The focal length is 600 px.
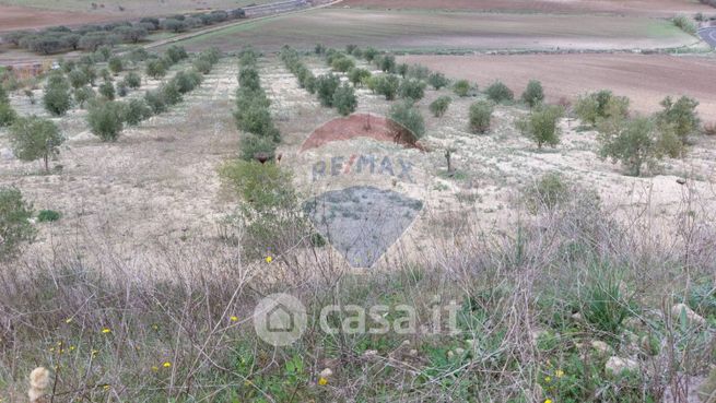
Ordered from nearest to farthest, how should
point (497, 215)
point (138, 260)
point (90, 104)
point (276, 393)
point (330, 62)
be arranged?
point (276, 393), point (138, 260), point (497, 215), point (90, 104), point (330, 62)

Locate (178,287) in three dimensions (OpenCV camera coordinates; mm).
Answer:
(-1685, 811, 5598)

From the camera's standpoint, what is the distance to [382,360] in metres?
4.21

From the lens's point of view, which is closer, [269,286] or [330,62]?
[269,286]

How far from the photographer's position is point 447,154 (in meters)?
20.7

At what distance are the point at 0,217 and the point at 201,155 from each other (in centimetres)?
1078

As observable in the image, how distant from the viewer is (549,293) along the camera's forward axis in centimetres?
507

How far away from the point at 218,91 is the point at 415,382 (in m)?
42.4

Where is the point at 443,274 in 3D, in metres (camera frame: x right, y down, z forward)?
(0.77, 0.66, 5.38)

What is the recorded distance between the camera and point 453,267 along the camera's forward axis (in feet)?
17.8

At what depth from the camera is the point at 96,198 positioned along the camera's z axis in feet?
62.4

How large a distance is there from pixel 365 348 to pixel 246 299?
5.00 feet

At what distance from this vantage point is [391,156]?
1958cm

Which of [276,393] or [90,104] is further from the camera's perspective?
[90,104]

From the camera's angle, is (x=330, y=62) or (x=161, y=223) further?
(x=330, y=62)

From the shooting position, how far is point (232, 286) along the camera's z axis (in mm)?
5391

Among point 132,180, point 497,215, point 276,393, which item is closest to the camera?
point 276,393

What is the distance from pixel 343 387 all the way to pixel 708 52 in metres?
78.1

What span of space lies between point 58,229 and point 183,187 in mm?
4783

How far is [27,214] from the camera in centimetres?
1463

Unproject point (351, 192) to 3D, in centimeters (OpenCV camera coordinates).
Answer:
(-16, -21, 1459)

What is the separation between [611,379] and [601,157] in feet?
70.7

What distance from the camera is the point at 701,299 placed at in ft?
16.2
